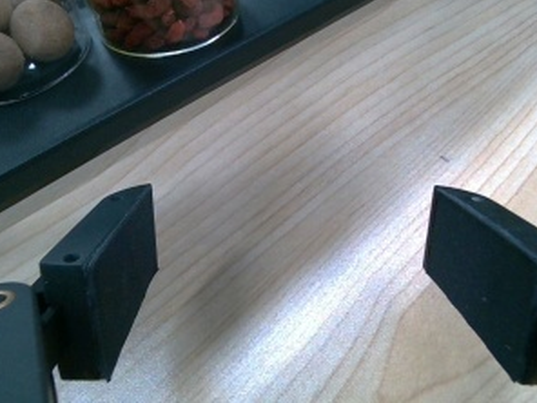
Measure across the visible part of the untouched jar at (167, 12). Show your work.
Actual size ≈ 5.7 cm
Opposite edges: (95, 12), (236, 12)
Apparent size = 236 - 95 = 141 px
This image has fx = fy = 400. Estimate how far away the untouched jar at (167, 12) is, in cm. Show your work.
Distance = focal length · actual size / apparent size = 400 · 5.7 / 141 = 16.2 cm
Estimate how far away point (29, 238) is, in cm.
13.2
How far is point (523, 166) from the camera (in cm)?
13.8
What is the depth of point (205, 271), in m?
0.122
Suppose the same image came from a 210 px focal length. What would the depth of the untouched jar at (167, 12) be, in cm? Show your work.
Distance = focal length · actual size / apparent size = 210 · 5.7 / 141 = 8.5 cm
